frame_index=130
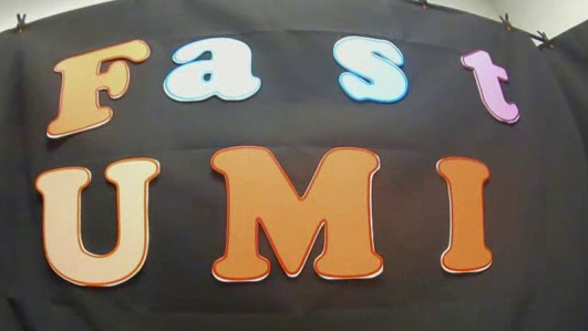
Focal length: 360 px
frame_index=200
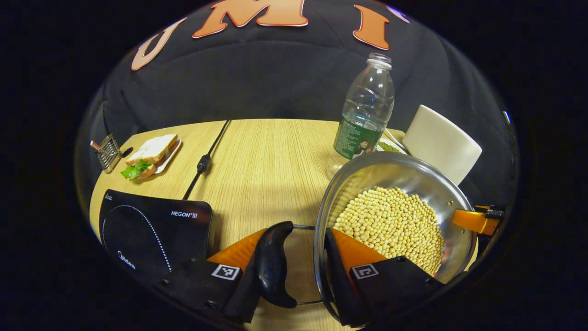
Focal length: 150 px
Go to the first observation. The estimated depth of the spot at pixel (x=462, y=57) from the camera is 33.9 inches.
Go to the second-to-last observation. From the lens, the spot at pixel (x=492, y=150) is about 29.5 inches away.
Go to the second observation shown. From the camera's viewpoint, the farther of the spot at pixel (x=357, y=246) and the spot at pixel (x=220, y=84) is the spot at pixel (x=220, y=84).
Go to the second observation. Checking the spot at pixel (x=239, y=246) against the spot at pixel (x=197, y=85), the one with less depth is the spot at pixel (x=239, y=246).
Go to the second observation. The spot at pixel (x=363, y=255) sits 2.8 inches from the camera.
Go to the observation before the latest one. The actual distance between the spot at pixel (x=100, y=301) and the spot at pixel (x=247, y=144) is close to 18.3 inches.
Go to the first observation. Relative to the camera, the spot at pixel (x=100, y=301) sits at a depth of 22.5 inches.
